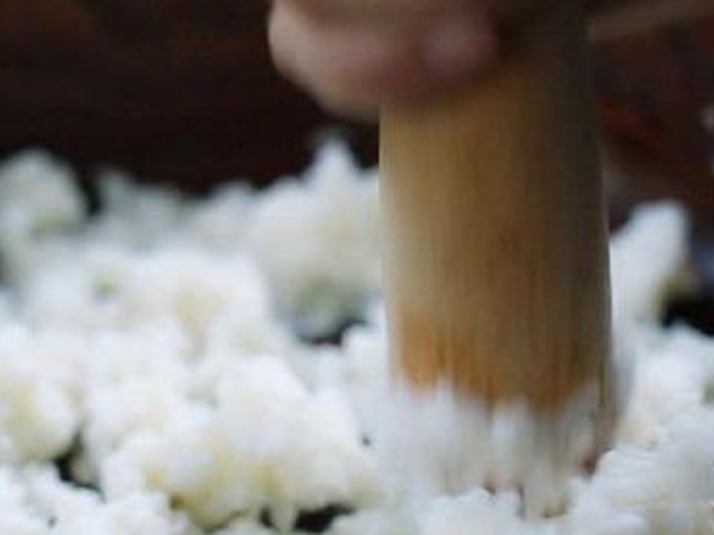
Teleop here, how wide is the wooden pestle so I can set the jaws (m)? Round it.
The wooden pestle: about 0.03 meters.

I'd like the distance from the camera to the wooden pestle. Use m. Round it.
Around 0.40 meters.

